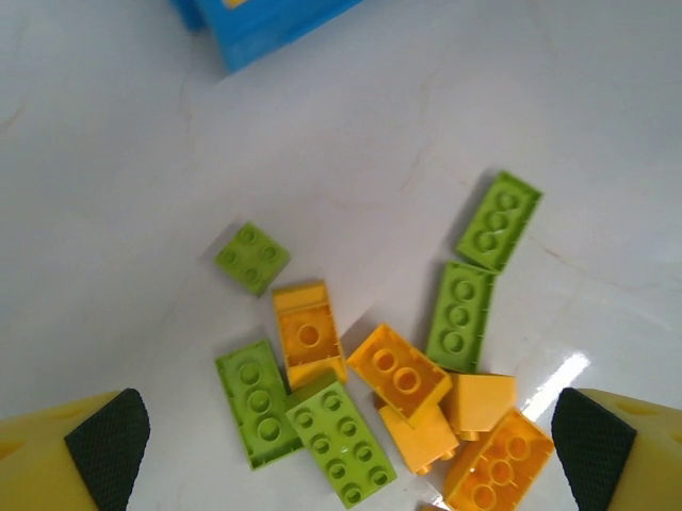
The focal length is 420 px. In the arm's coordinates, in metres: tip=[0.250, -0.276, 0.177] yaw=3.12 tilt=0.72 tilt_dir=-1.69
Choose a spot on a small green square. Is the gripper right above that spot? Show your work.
Small green square: pixel (252, 257)
Spot straight below the gripper: (328, 387)
Error right in the picture: about -0.044 m
Error up in the picture: about 0.071 m
Picture right, in the arm's axes = (cos(yaw), sin(yaw)) = (cos(3.12), sin(3.12)) = (-1.000, 0.022)
Picture up, in the arm's axes = (-sin(yaw), cos(yaw)) = (-0.022, -1.000)
Move = error right * picture right + error up * picture up = -0.044 * (-1.000, 0.022) + 0.071 * (-0.022, -1.000) = (0.042, -0.072) m
Goal = tip + move = (0.250, -0.276) + (0.042, -0.072) = (0.292, -0.348) m
Length of the move = sqrt(0.042^2 + (-0.072)^2) = 0.083 m
Lined up (within 0.02 m)? 0.083 >= 0.02, so no
